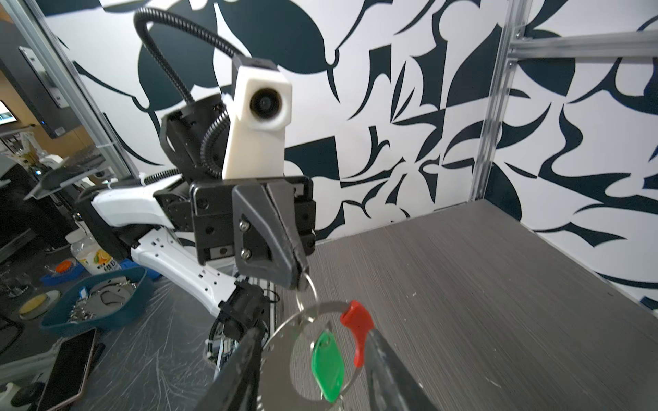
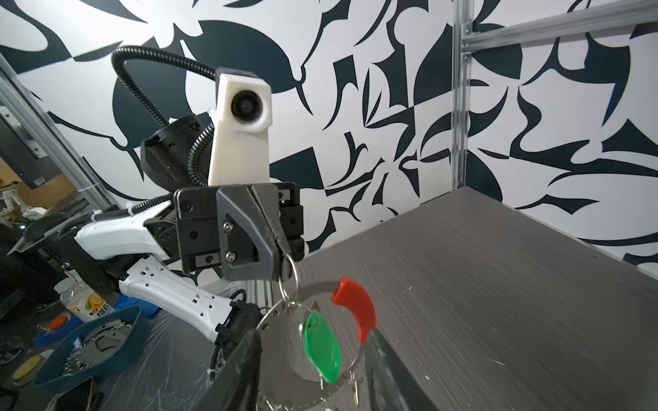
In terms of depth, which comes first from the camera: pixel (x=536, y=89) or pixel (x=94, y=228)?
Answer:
Comparing how far pixel (x=536, y=89) and pixel (x=94, y=228) are from the camera, the nearer is pixel (x=94, y=228).
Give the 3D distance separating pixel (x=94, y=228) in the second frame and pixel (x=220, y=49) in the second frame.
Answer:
The estimated distance from pixel (x=220, y=49) in the second frame to pixel (x=94, y=228) in the second frame is 421 mm.
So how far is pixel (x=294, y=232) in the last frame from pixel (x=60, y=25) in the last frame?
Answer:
The segment joining pixel (x=294, y=232) in the last frame and pixel (x=60, y=25) in the last frame has a length of 638 mm.
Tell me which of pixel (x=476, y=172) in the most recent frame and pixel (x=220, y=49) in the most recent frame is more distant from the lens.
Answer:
Of pixel (x=476, y=172) in the most recent frame and pixel (x=220, y=49) in the most recent frame, the more remote from the camera is pixel (x=476, y=172) in the most recent frame.
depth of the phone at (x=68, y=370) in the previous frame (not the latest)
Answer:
Measured from the camera, the phone at (x=68, y=370) in the previous frame (not the latest) is 517 mm away.
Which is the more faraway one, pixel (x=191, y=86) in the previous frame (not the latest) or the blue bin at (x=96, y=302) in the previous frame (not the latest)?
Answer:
Seen from the camera, of pixel (x=191, y=86) in the previous frame (not the latest) and the blue bin at (x=96, y=302) in the previous frame (not the latest) the further one is the blue bin at (x=96, y=302) in the previous frame (not the latest).
